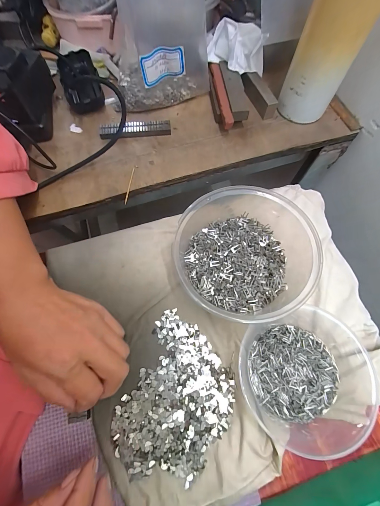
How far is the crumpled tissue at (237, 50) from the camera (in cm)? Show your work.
Edge pixels: (206, 41), (262, 50)
Physical size ≈ 8.2 cm
Apparent size = √((262 - 206)² + (50 - 41)²) = 57 px
Focal length ≈ 240 px
Depth = focal length · physical size / apparent size = 240 · 8.2 / 57 = 34.5 cm
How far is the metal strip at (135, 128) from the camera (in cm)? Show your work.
Edge pixels: (99, 131), (170, 127)
Physical size ≈ 10.1 cm
Apparent size = √((170 - 99)² + (131 - 127)²) = 71 px
Depth = focal length · physical size / apparent size = 240 · 10.1 / 71 = 34.1 cm
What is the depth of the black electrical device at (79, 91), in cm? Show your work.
Edge pixels: (71, 51), (88, 113)
Physical size ≈ 9.9 cm
Apparent size = √((88 - 71)² + (113 - 51)²) = 64 px
Depth = focal length · physical size / apparent size = 240 · 9.9 / 64 = 37.1 cm
